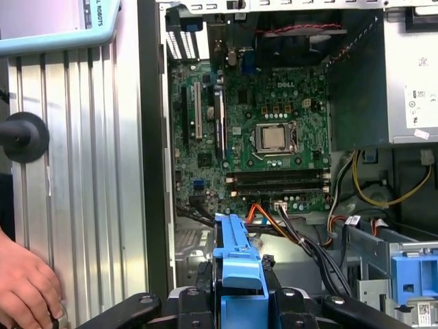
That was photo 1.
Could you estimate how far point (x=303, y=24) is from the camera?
The camera is 11.2 inches from point (x=303, y=24).
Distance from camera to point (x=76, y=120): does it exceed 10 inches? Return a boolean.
True
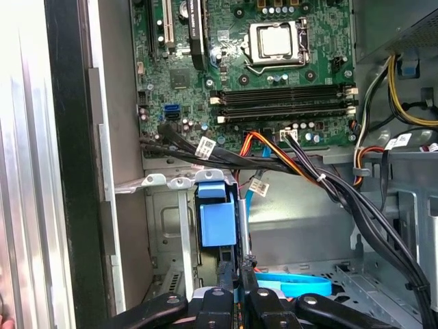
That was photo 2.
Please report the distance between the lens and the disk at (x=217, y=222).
Roughly 6.6 inches from the viewpoint.
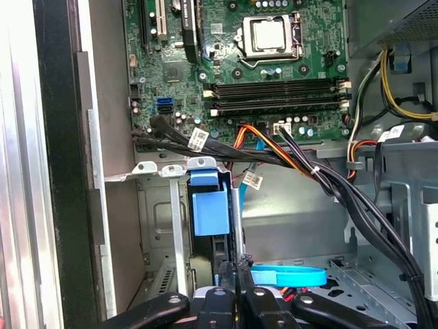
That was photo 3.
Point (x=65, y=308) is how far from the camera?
It's 5.8 inches away.
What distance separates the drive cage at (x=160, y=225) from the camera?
Close to 12.5 inches.
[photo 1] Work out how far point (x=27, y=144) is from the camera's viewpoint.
Depth: 17.0 inches.
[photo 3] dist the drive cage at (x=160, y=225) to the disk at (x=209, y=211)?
My estimate is 6.7 inches.
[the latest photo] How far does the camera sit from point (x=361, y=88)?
Somewhere near 12.0 inches.
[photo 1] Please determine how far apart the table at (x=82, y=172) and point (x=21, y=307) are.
8.2 inches
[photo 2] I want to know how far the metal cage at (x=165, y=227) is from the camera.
Close to 12.7 inches.
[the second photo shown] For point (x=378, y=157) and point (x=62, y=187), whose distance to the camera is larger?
The farther one is point (x=378, y=157).
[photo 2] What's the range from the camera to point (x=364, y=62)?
Maybe 12.3 inches.
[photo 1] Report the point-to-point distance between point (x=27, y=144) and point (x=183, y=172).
Around 10.1 inches.
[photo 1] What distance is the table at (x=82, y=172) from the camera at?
That's 17.4 inches.
